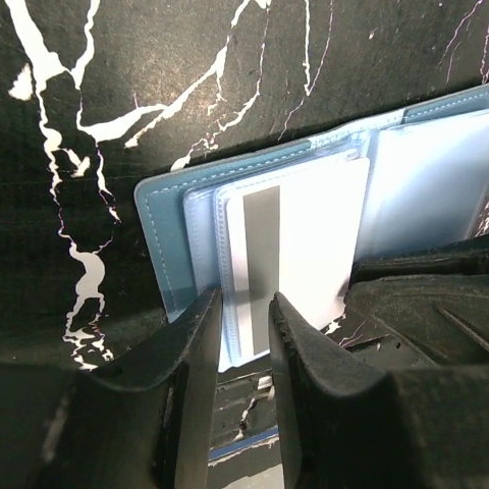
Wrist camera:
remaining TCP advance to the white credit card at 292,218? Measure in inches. Around 0.6 in to go.
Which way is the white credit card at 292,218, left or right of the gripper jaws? Right!
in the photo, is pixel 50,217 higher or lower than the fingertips In the photo, pixel 50,217 appears higher than the fingertips.
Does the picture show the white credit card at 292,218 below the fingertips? No.
